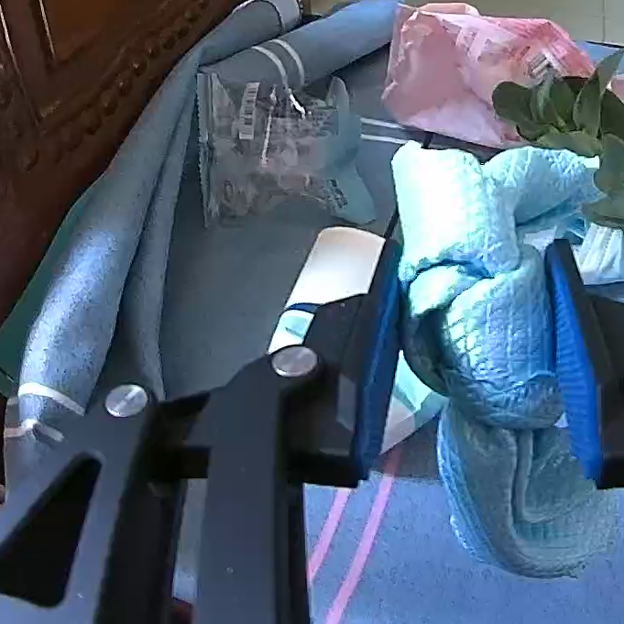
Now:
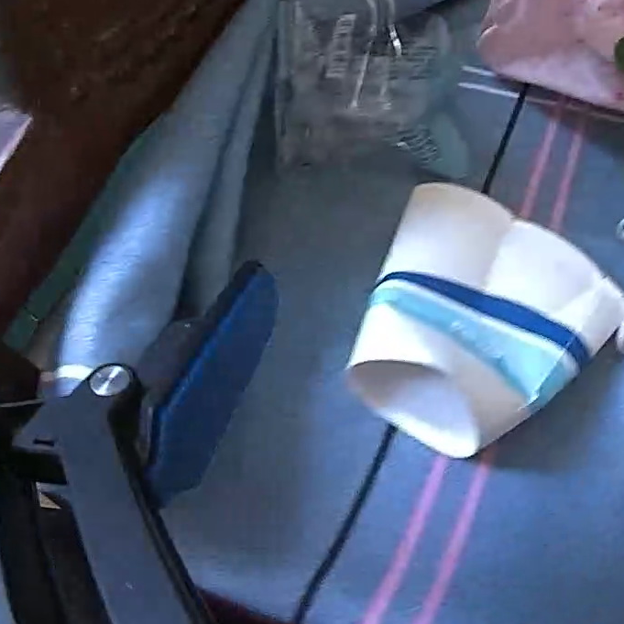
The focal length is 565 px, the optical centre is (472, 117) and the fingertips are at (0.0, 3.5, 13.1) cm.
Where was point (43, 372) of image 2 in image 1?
[9, 397]
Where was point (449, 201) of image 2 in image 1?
[348, 242]
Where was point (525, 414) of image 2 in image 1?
[413, 426]
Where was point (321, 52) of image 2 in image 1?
[234, 117]
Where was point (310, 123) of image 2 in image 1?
[230, 180]
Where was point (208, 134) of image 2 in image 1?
[137, 193]
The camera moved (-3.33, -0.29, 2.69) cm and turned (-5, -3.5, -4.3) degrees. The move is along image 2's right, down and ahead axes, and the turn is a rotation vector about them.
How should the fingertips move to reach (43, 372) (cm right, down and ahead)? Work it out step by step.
Same point in image 1: (9, 397)
Lens distortion: too large to triangulate
Depth by eye ≈ 12.9 cm
Right of the camera ≈ -13.9 cm
Down from the camera ≈ 8.3 cm
From the fingertips = (right, down, depth) − fingertips = (-13.9, 8.3, 12.9) − (0.0, 3.5, 13.1) = (-13.9, 4.8, -0.2) cm
Between the fingers? no
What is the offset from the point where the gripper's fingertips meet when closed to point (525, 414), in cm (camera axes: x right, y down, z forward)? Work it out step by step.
Same point in image 1: (413, 426)
Lens distortion: too large to triangulate
Depth by eye ≈ 15.7 cm
Right of the camera ≈ 1.7 cm
Down from the camera ≈ 9.2 cm
From the fingertips = (right, down, depth) − fingertips = (1.7, 9.2, 15.7) − (0.0, 3.5, 13.1) = (1.7, 5.7, 2.6) cm
Between the fingers? no
